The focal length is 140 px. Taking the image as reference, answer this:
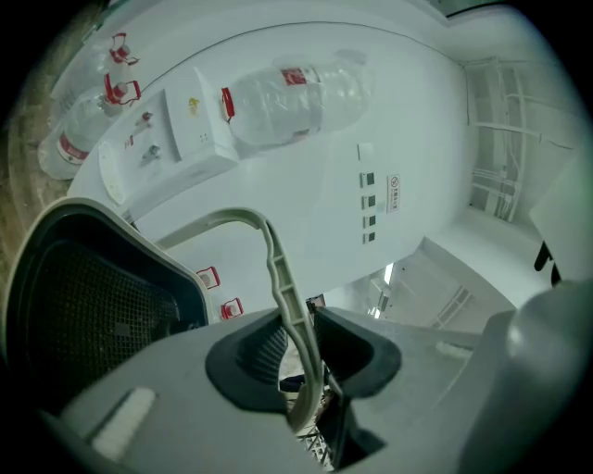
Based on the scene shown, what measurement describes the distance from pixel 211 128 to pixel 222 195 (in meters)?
0.37

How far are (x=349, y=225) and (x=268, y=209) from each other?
483 mm

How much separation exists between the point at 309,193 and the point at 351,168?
0.850 ft

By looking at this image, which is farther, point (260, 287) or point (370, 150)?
point (260, 287)

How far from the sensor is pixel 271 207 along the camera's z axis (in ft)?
2.17

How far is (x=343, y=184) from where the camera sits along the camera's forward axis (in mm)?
684

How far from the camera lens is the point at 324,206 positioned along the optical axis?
2.367 ft

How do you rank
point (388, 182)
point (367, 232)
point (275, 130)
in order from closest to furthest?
point (275, 130), point (388, 182), point (367, 232)

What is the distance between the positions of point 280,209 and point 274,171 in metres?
0.18

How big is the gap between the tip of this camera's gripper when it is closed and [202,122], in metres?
0.41

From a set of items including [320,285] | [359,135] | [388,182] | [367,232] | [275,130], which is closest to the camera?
[275,130]

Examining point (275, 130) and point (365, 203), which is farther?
point (365, 203)

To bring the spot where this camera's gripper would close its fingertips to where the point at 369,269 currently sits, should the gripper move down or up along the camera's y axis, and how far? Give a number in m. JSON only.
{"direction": "down", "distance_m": 0.213}

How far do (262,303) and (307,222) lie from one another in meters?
0.68

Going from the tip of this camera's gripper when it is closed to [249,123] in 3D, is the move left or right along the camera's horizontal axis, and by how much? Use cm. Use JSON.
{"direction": "left", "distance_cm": 15.1}

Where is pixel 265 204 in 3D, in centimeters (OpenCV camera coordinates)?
(-15.6, -15.9, 64.5)

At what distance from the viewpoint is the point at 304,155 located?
0.58m

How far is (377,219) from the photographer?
84.0 cm

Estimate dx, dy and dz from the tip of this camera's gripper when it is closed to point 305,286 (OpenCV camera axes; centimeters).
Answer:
(4.2, 30.2, 86.8)

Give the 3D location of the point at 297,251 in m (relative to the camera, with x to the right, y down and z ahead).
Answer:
(-0.003, 0.081, 0.815)

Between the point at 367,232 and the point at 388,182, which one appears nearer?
the point at 388,182

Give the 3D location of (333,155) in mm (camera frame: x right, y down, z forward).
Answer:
(166, -391, 603)

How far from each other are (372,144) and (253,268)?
960 mm

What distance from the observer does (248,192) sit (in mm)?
600

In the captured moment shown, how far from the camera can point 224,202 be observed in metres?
0.59

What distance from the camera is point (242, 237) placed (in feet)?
2.27

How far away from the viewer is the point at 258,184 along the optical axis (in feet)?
1.96
